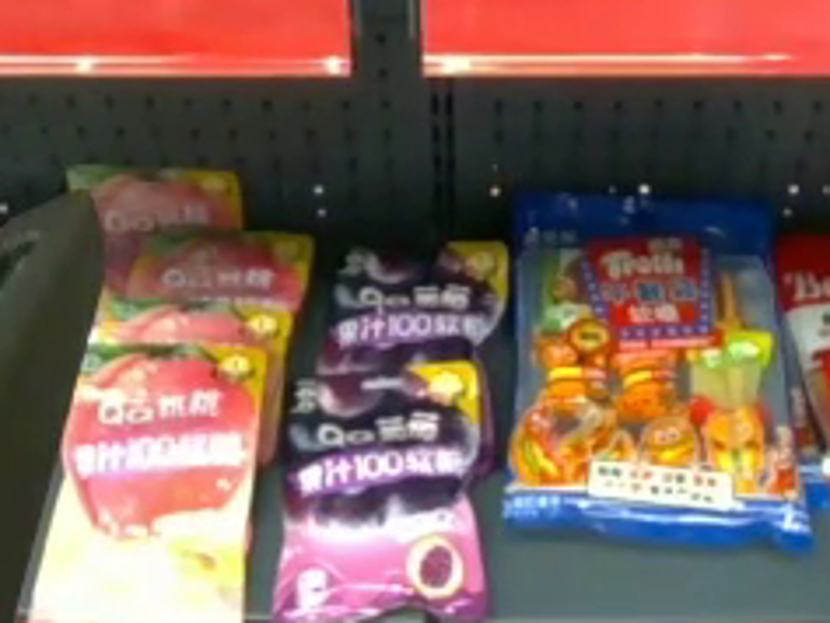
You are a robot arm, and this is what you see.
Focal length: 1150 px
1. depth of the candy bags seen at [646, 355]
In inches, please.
Close to 25.9 in.
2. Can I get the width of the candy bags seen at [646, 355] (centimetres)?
15.4 cm or so.
